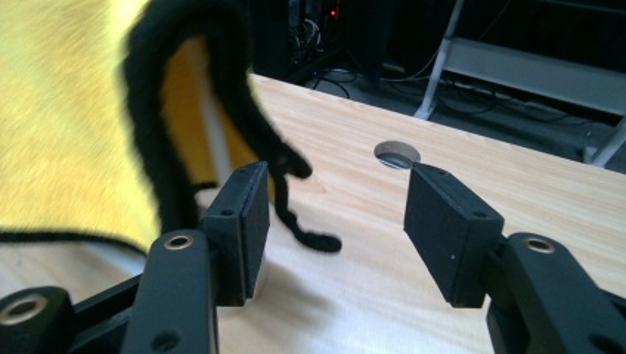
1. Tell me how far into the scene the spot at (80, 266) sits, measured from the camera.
236 mm.
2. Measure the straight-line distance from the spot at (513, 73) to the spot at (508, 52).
89 mm.
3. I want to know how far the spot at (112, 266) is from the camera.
235 mm.
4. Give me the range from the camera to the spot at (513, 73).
1329 mm.
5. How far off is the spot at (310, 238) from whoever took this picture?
261 mm.
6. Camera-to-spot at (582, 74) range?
1214 mm.
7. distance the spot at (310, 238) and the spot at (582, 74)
1470 mm.
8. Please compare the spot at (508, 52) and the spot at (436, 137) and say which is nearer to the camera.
The spot at (436, 137).
